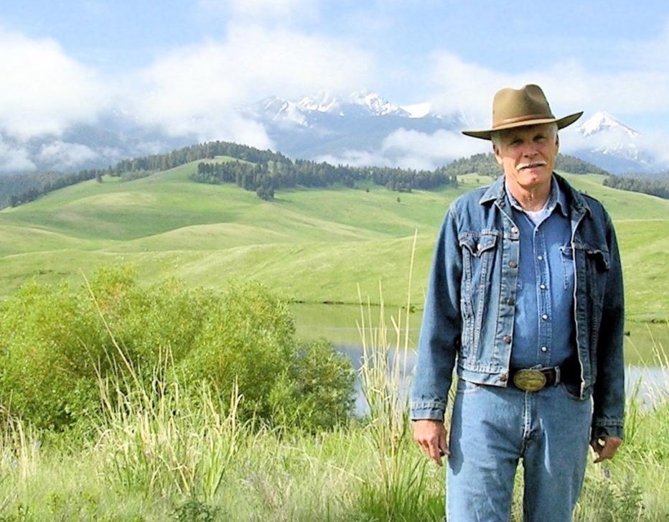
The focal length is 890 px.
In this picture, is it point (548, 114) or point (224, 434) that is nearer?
point (548, 114)

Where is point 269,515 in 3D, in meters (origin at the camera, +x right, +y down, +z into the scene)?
(-0.36, 1.40, 4.88)

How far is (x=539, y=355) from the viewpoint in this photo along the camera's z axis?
10.4 ft

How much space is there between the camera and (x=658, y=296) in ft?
207

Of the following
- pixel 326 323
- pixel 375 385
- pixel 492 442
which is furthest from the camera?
pixel 326 323

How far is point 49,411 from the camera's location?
1498cm

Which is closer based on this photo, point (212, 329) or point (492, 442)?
point (492, 442)

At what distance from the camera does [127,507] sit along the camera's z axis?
5199mm

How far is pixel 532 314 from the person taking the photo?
10.5 feet

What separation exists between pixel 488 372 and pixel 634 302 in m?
61.8

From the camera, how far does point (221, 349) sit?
14.8 metres

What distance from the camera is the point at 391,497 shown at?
5165 mm

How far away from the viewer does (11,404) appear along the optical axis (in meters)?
15.1

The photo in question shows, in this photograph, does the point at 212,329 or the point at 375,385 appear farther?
the point at 212,329

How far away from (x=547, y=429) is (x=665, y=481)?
3.23 m

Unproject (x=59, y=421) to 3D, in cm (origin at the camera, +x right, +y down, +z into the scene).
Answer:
(-476, 277, 1517)

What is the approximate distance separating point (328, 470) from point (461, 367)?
9.22 ft

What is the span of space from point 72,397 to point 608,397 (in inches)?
494

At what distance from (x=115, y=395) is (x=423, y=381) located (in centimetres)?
1151

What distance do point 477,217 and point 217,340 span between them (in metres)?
11.9

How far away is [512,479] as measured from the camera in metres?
3.26

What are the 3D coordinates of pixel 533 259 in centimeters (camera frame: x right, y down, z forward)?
(72, 0, 327)

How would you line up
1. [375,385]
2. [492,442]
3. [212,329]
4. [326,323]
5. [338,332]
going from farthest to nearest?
[326,323] → [338,332] → [212,329] → [375,385] → [492,442]
